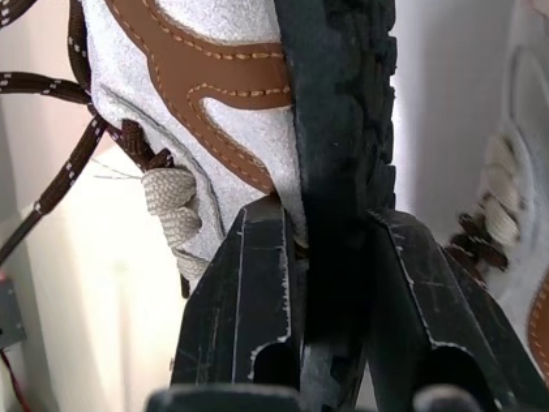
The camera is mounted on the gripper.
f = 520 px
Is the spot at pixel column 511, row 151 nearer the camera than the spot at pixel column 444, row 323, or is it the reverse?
the spot at pixel column 444, row 323
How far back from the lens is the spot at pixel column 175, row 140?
105 millimeters
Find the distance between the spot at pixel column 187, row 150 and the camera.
105 millimeters
